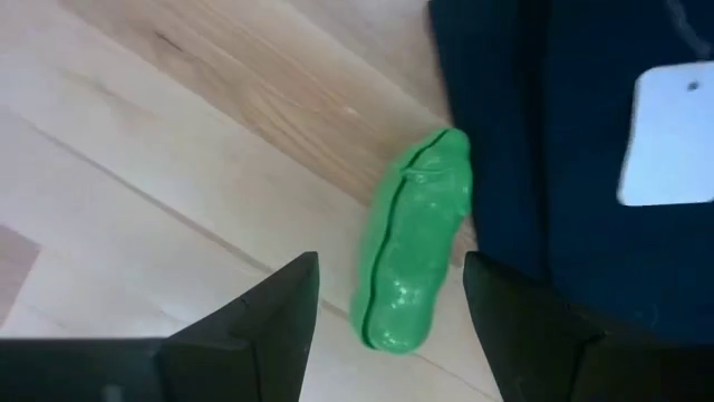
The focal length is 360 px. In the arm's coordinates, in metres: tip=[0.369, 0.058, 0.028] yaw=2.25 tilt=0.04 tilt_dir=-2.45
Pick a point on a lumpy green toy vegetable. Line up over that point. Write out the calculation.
Lumpy green toy vegetable: pixel (409, 241)
Spot straight below the gripper: (390, 249)
Gap right in the picture ≈ 0.007 m
Gap up in the picture ≈ 0.002 m
Picture right, in the arm's axes = (cos(yaw), sin(yaw)) = (cos(2.25), sin(2.25)) = (-0.628, 0.778)
Picture up, in the arm's axes = (-sin(yaw), cos(yaw)) = (-0.778, -0.628)
Move = gap right · picture right + gap up · picture up = 0.007 · (-0.628, 0.778) + 0.002 · (-0.778, -0.628) = (-0.006, 0.004) m
Goal = tip + move = (0.369, 0.058) + (-0.006, 0.004) = (0.363, 0.062) m
Distance to move = √((-0.006)² + 0.004²) = 0.007 m
Lined up before the move (within 0.02 m)? 0.007 < 0.02, so yes
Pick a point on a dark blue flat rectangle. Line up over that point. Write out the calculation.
Dark blue flat rectangle: pixel (580, 134)
Spot straight below the gripper: (390, 249)
Gap right in the picture ≈ 0.069 m
Gap up in the picture ≈ 0.034 m
Picture right, in the arm's axes = (cos(yaw), sin(yaw)) = (cos(2.25), sin(2.25)) = (-0.628, 0.778)
Picture up, in the arm's axes = (-sin(yaw), cos(yaw)) = (-0.778, -0.628)
Move = gap right · picture right + gap up · picture up = 0.069 · (-0.628, 0.778) + 0.034 · (-0.778, -0.628) = (-0.070, 0.032) m
Goal = tip + move = (0.369, 0.058) + (-0.070, 0.032) = (0.299, 0.090) m
Distance to move = √((-0.070)² + 0.032²) = 0.077 m
Lined up before the move (within 0.02 m)? 0.077 ≥ 0.02, so no
